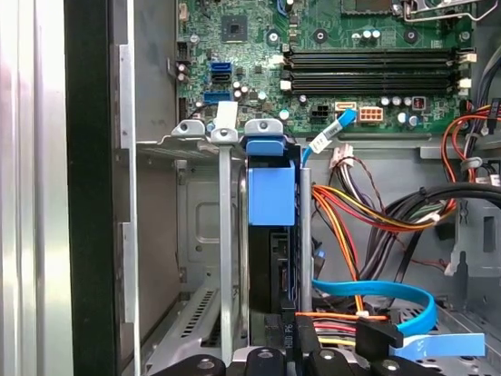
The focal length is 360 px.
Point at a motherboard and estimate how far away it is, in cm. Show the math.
Pixel: (302, 44)
Edges: (177, 51), (468, 51)
Size in pixels = 468 - 177 = 291 px
Real size: about 23.5 cm
Depth = focal length * real size / size in pixels = 360 * 23.5 / 291 = 29.1 cm
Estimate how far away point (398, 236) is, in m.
0.314
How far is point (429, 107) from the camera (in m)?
0.295
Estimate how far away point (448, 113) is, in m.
0.295
